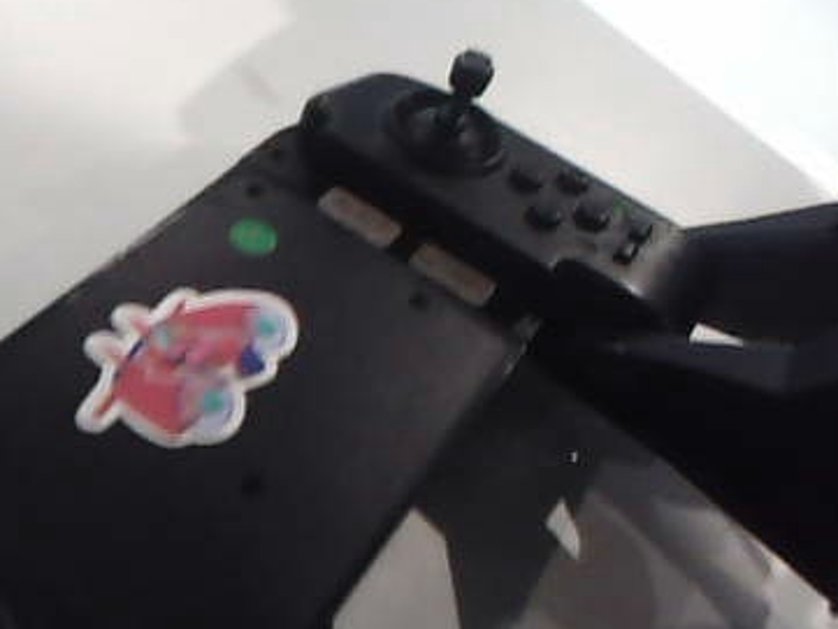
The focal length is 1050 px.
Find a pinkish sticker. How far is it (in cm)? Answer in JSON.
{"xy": [184, 360], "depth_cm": 21.5}
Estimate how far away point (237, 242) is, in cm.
24.0
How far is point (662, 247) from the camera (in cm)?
26.2
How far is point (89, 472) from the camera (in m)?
0.192
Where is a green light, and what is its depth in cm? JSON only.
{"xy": [251, 235], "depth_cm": 24.3}
